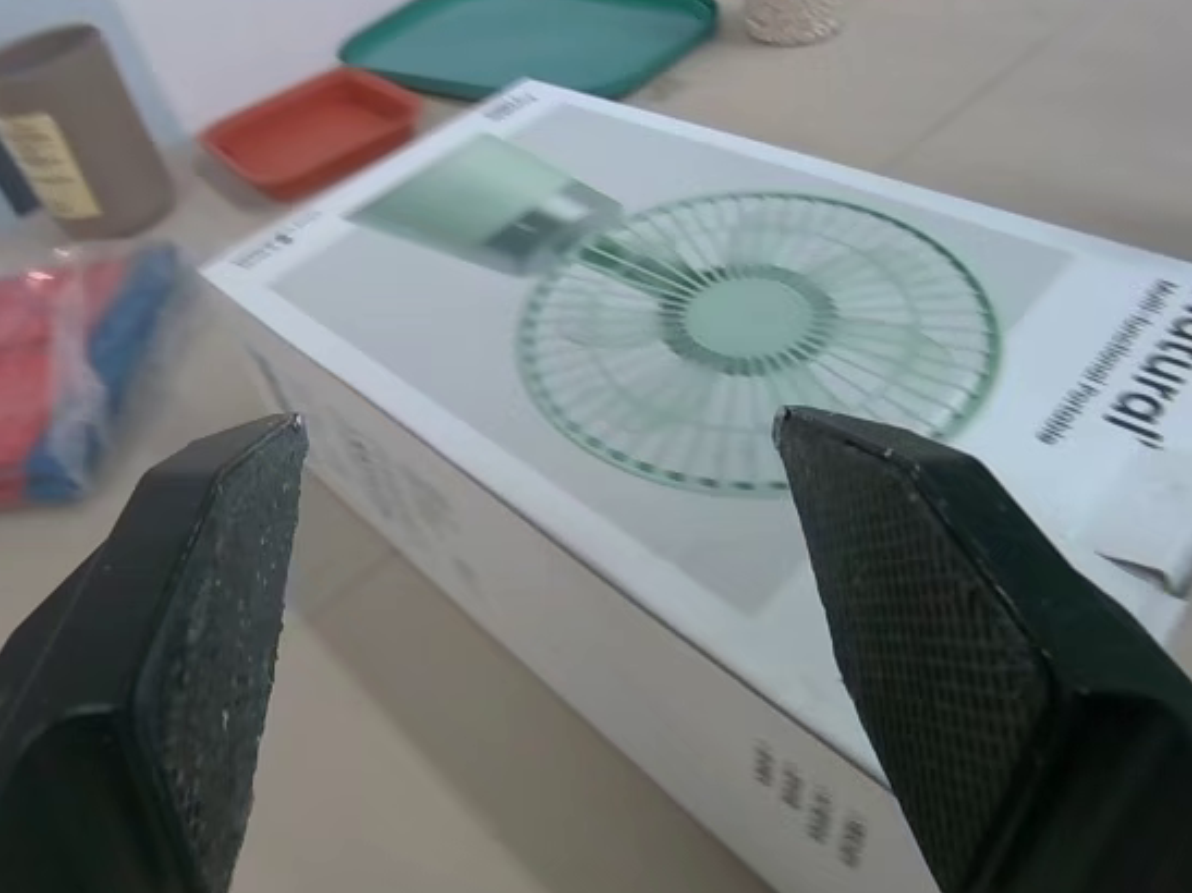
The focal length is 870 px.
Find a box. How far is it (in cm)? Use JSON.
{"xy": [720, 388], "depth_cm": 18.8}
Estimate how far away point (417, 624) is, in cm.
26.6
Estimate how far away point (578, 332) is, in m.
0.209
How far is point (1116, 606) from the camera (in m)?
0.063
